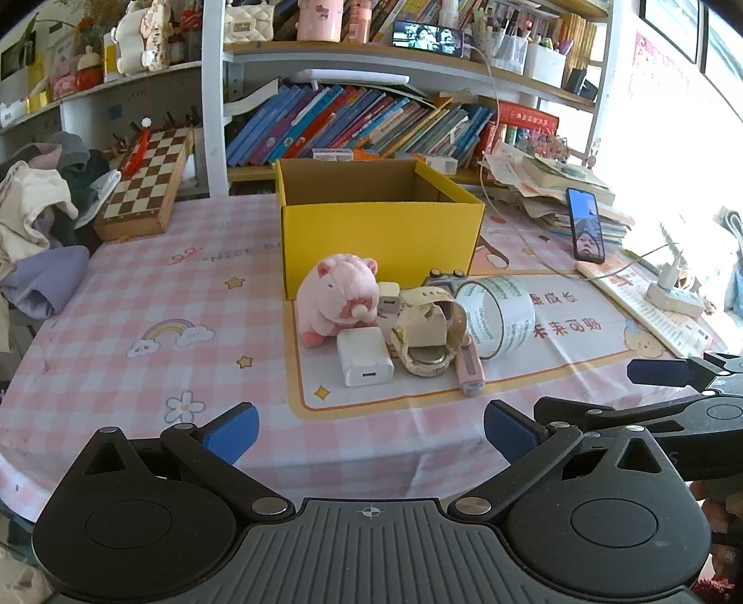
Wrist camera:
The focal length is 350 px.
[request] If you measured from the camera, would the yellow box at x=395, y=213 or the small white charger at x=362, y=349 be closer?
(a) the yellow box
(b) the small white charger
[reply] b
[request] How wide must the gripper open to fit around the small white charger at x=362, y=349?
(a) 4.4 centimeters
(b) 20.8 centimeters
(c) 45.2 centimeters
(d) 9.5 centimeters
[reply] a
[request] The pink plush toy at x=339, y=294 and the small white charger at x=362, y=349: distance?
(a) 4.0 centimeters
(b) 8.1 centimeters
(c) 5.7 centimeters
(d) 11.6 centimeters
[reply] c
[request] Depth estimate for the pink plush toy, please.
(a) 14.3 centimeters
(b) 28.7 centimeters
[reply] b
